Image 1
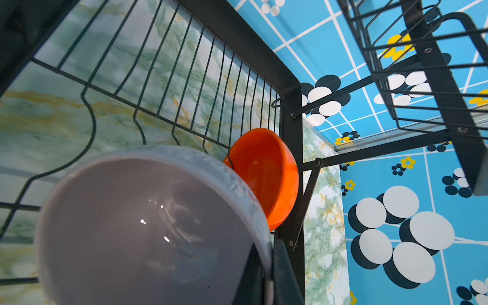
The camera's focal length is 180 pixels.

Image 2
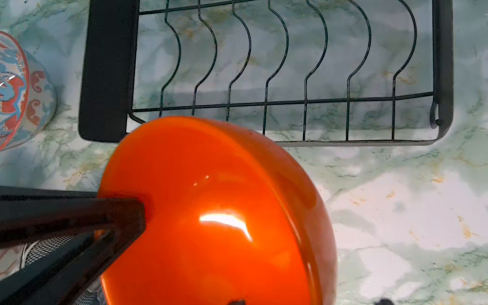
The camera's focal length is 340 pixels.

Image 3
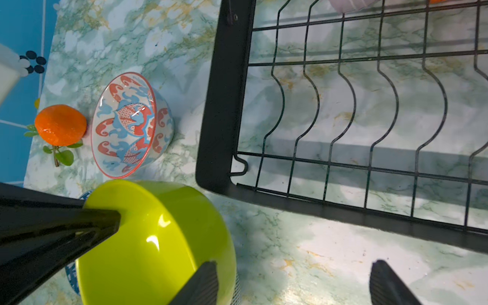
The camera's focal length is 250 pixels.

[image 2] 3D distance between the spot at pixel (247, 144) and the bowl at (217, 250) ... 2.7 inches
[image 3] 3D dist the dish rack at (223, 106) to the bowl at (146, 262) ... 5.4 inches
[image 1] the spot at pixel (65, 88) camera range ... 6.6 inches
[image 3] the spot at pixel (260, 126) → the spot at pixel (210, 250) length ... 6.2 inches
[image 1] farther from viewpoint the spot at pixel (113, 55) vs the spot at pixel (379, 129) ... the spot at pixel (379, 129)
